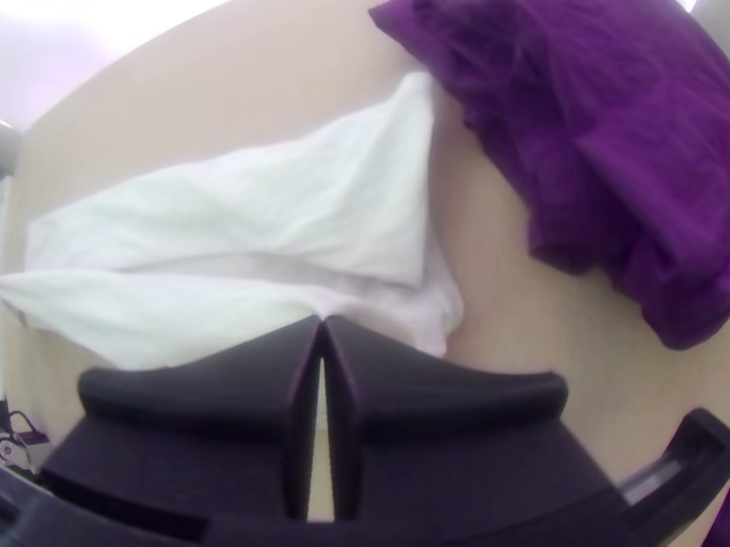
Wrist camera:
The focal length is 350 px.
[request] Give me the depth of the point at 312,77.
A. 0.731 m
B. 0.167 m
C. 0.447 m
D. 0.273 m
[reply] D. 0.273 m
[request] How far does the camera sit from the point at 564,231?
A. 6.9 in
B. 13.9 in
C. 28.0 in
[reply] A. 6.9 in
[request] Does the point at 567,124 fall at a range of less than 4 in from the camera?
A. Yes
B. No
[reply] B. No
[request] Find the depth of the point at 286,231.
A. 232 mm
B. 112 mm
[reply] A. 232 mm
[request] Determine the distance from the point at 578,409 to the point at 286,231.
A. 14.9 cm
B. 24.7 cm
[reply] B. 24.7 cm
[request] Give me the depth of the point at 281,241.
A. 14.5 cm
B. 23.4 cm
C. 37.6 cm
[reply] B. 23.4 cm
